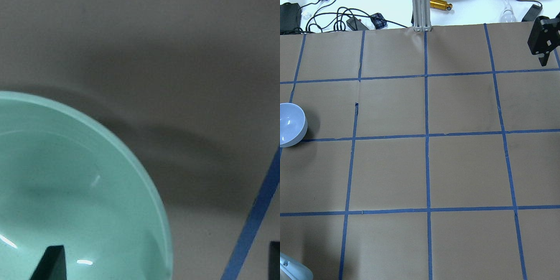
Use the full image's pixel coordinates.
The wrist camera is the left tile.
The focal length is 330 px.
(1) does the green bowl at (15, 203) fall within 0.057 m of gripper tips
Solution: nope
